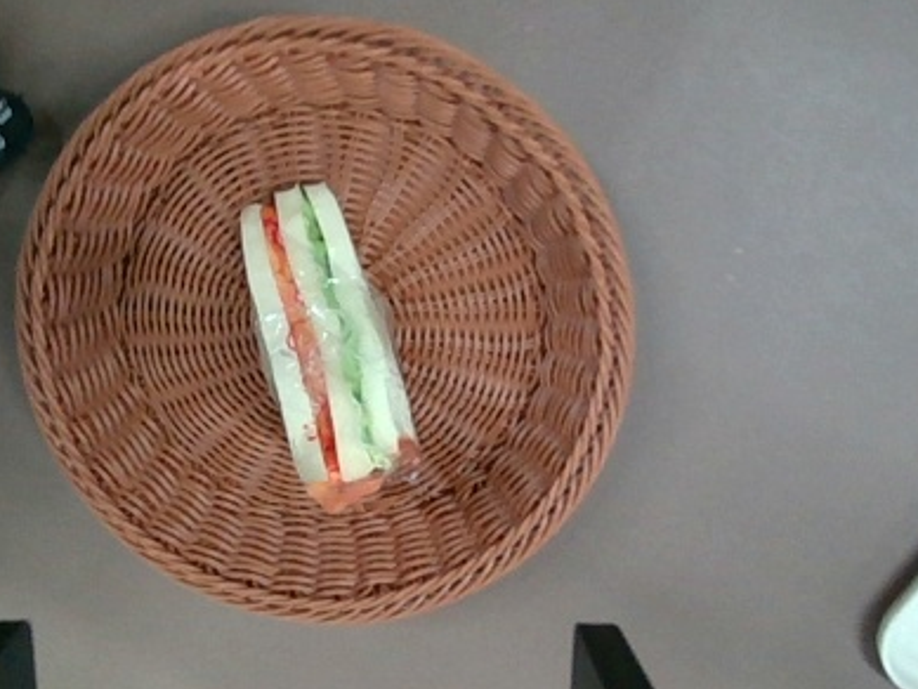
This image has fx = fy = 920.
Would shoving the sandwich rightward bring it closer to the middle of the picture? Yes
Pushing it toward the image centre, which direction does the sandwich go: left or right? Right
